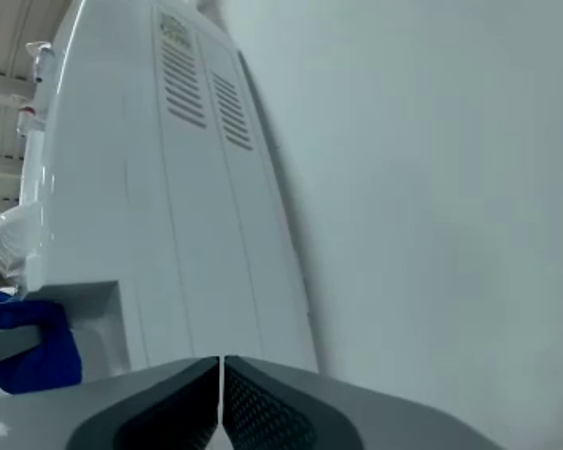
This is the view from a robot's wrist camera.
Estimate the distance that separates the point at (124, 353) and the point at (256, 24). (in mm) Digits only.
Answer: 548
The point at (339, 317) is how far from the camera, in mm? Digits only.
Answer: 294
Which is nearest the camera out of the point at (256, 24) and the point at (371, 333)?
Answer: point at (371, 333)
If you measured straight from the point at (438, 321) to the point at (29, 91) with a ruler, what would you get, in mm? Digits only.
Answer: 3411
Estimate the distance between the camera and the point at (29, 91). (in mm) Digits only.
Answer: 1507
